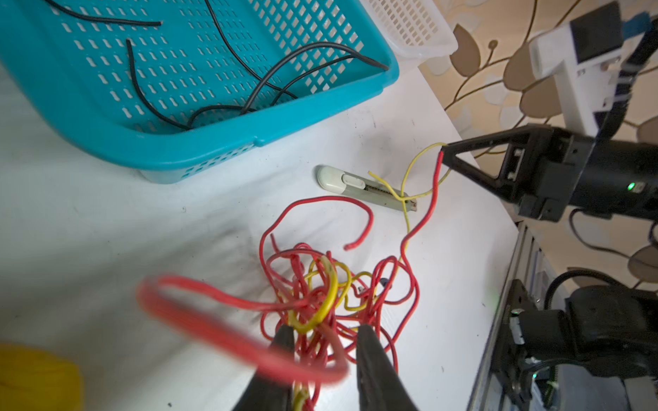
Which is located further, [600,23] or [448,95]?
[448,95]

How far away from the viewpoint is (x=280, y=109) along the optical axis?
0.131 m

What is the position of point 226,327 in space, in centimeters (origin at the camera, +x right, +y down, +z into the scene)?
(-7.0, 7.8, 16.2)

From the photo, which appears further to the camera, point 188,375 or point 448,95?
point 448,95

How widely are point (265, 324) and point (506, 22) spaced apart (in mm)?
681

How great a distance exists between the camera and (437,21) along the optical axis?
16.23 inches

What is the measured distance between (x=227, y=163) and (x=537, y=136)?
0.882 ft

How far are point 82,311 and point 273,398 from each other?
0.485 ft

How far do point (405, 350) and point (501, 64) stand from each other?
1.924 feet

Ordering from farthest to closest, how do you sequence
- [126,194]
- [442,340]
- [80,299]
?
[442,340] > [126,194] > [80,299]

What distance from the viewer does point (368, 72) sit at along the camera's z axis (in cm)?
24.8

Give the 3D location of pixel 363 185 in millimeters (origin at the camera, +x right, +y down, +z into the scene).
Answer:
(42, -23, 284)

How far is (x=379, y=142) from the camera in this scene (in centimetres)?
36.2

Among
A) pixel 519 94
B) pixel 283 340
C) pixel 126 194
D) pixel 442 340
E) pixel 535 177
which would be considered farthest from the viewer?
pixel 519 94

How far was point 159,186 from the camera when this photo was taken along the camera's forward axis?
0.587 feet

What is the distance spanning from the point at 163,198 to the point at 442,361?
0.326 m

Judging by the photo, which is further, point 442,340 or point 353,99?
point 442,340

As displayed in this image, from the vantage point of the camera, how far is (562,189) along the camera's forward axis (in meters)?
0.182

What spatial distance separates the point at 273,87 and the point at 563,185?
11.13 inches

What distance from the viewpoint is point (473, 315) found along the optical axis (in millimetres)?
340

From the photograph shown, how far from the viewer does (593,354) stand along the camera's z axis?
0.920 feet

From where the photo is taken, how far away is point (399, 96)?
453mm

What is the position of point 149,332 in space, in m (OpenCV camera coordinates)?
(-0.113, 0.075, 0.147)
